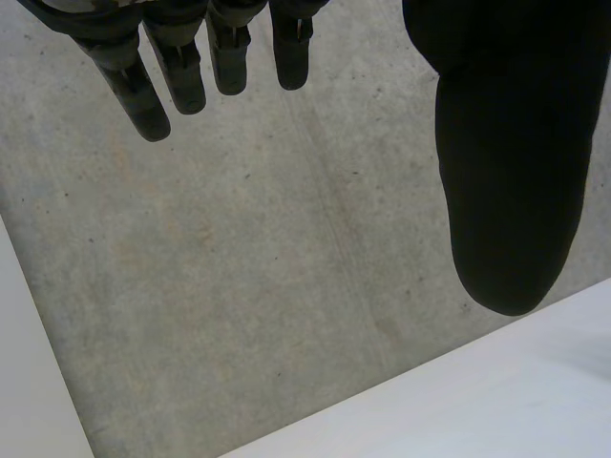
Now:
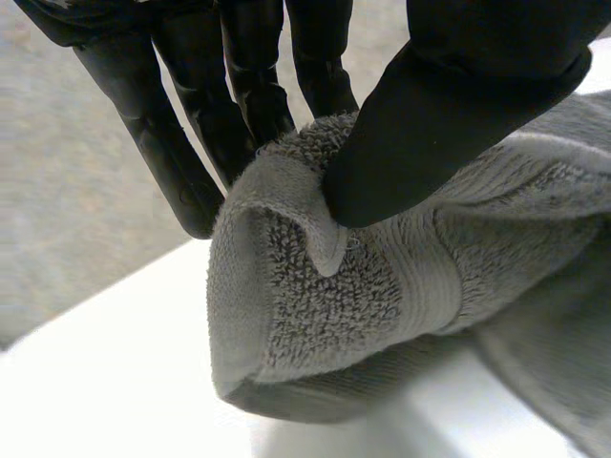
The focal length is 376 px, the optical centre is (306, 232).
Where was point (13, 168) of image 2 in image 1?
[170, 337]
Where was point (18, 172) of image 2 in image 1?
[173, 341]
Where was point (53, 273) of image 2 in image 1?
[176, 435]
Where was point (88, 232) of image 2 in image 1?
[213, 400]
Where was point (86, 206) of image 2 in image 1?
[217, 376]
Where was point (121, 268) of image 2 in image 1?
[233, 439]
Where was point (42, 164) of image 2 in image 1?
[192, 336]
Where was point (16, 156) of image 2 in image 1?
[175, 328]
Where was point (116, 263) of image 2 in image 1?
[230, 433]
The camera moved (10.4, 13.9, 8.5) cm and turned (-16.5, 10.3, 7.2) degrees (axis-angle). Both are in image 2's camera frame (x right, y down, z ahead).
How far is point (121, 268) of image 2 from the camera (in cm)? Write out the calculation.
In image 1: (233, 439)
Lens distortion: small
With the camera's turn undone = (233, 439) rotated by (16.5, -10.3, -7.2) degrees = (191, 331)
Disparity in x = 191 - 121 = 70 px
Pixels from centre = 191 - 306 = -115 px
Depth = (focal length · move right - pixels from centre · move ahead) / disparity = (376 · 10.4 - (-115) · 8.5) / 70 = (3910.4 - (-977.5)) / 70 = 4887.9 / 70 = 69.8 cm
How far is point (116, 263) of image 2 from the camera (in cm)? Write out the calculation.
In image 1: (230, 433)
Lens distortion: small
With the camera's turn undone = (230, 433) rotated by (16.5, -10.3, -7.2) degrees = (187, 326)
Disparity in x = 187 - 116 = 71 px
Pixels from centre = 187 - 306 = -119 px
Depth = (focal length · move right - pixels from centre · move ahead) / disparity = (376 · 10.4 - (-119) · 8.5) / 71 = (3910.4 - (-1011.5)) / 71 = 4921.9 / 71 = 69.3 cm
